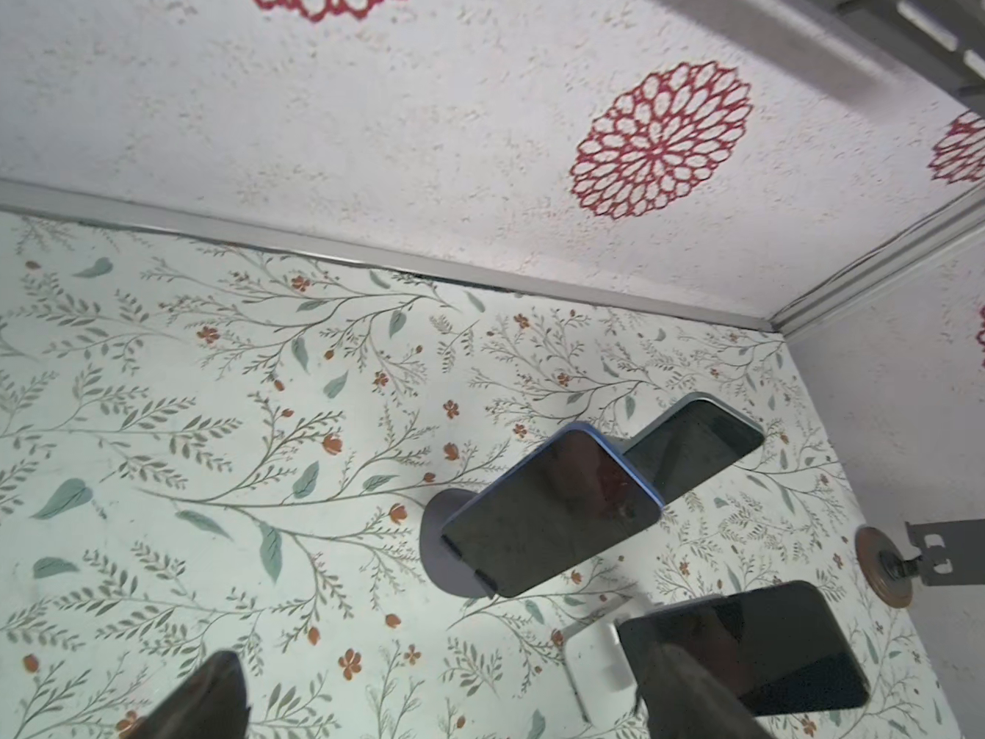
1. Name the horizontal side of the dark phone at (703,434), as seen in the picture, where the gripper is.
Left
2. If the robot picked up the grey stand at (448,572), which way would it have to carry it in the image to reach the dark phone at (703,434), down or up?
Up
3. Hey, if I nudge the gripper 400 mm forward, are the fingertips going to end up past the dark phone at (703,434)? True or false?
True
